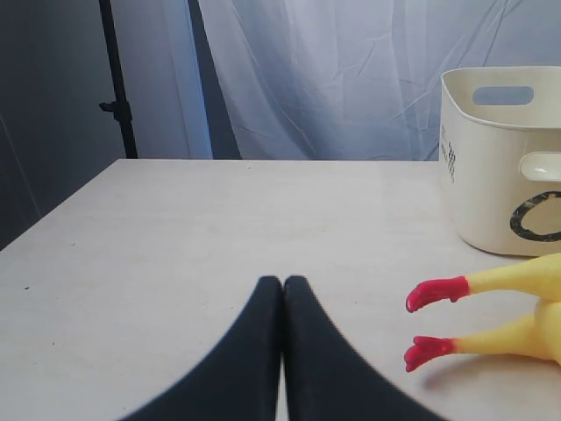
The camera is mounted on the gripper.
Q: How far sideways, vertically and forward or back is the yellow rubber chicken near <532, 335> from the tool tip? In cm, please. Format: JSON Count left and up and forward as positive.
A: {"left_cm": -18.2, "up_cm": -13.8, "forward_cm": 15.9}
